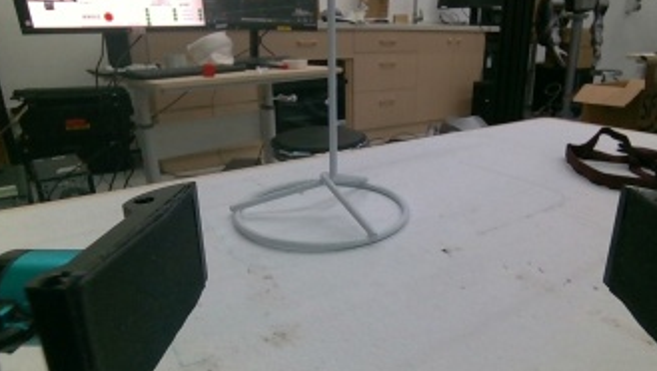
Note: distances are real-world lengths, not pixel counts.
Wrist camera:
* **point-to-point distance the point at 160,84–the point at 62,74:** 6 ft
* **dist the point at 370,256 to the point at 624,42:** 17 ft
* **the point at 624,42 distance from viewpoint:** 14 ft
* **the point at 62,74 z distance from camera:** 9 ft
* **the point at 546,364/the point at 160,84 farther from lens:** the point at 160,84
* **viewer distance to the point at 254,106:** 7 ft
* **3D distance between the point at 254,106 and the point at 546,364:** 7 ft
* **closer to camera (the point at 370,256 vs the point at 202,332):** the point at 202,332
